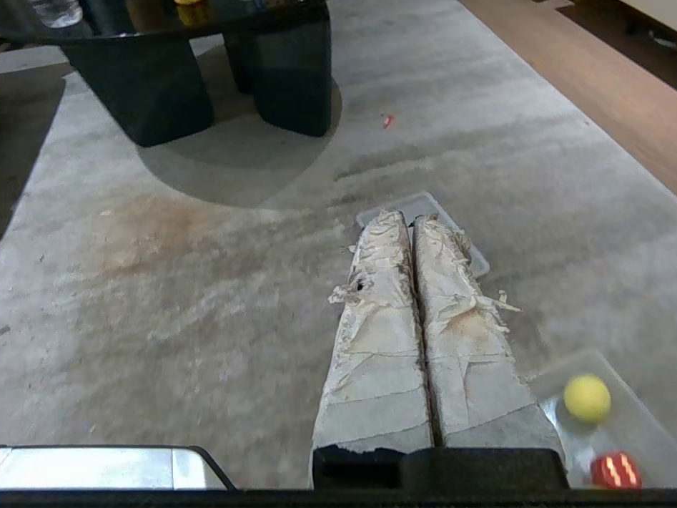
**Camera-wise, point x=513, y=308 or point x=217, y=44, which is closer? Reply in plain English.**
It looks like point x=513, y=308 is nearer.

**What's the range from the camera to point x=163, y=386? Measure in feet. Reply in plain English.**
About 2.7 feet from the camera.

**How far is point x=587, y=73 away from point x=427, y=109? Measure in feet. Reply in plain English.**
Straight line: 1.8 feet.

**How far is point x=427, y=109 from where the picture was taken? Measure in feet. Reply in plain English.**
Around 4.4 feet.

